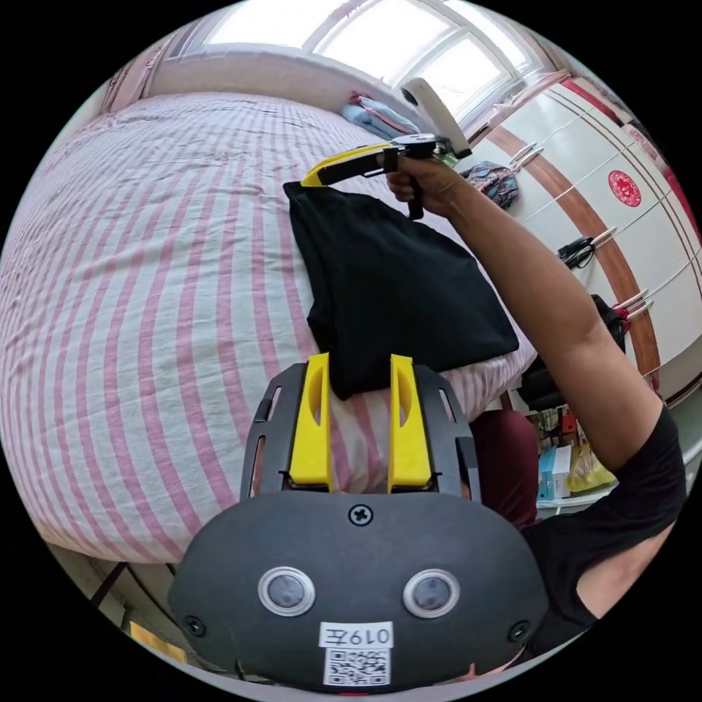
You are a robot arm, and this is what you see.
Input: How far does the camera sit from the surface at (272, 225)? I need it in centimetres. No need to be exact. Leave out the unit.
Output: 29
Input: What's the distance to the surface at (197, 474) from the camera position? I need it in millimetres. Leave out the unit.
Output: 140
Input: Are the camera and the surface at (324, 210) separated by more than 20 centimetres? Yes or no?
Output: Yes
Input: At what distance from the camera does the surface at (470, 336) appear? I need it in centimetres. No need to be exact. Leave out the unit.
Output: 42
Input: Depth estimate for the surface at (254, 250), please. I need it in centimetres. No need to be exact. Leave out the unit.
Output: 26
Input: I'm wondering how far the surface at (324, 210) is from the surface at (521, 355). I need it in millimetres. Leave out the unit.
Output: 790
